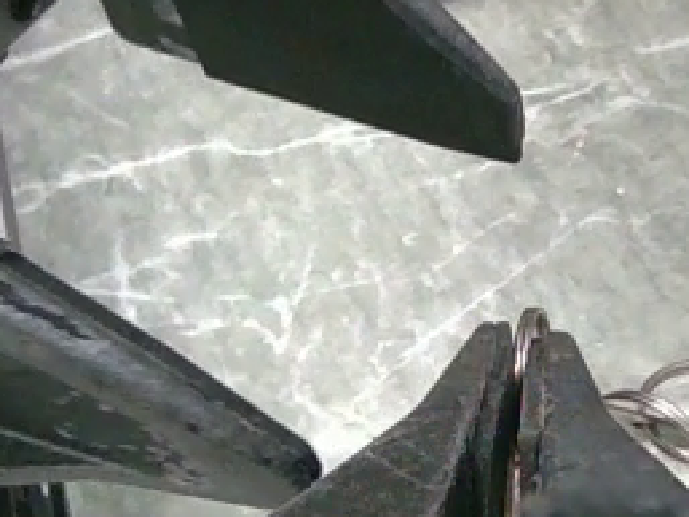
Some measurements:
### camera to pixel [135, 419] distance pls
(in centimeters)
12.6 centimeters

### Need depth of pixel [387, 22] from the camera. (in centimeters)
15.2 centimeters

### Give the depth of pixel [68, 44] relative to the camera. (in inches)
22.8 inches

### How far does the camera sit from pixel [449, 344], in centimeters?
41.1 centimeters

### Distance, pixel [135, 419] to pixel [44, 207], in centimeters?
44.3 centimeters

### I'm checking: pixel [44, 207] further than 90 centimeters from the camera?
nope

